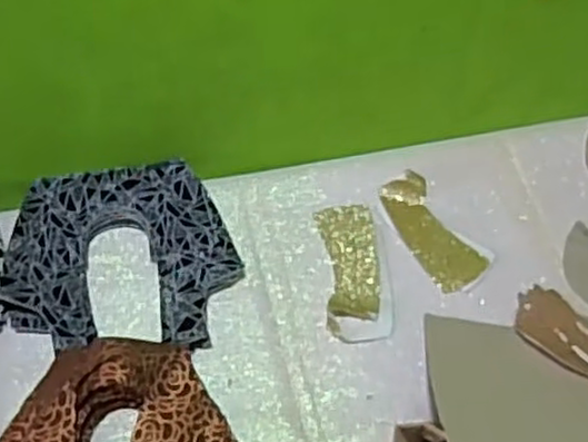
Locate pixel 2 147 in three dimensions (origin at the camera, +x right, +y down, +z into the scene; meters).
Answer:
(-0.271, -0.068, 0.712)

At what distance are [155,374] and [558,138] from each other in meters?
0.474

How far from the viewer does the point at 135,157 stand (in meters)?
0.734

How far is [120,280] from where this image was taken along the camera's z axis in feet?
2.325

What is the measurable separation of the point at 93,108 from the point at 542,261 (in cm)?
42.9

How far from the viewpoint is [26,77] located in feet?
2.118

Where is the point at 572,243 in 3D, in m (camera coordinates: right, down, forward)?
(0.258, 0.020, 0.746)

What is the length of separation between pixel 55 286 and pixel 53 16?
0.227m

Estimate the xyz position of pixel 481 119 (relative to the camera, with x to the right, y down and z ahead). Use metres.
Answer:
(0.189, -0.102, 0.802)

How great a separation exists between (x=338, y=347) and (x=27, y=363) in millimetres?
265

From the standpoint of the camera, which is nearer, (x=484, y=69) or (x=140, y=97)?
(x=140, y=97)

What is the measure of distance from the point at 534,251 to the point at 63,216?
1.420 feet

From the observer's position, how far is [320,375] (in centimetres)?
66.1

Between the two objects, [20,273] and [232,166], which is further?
[232,166]

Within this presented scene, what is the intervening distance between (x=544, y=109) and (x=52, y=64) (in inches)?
19.21

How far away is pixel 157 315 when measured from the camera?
0.679 m

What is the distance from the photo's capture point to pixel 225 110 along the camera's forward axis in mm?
702

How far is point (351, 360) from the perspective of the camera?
26.31 inches

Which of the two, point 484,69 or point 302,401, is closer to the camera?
point 302,401

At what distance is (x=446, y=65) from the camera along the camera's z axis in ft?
2.426

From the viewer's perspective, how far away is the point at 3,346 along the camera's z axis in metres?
0.658
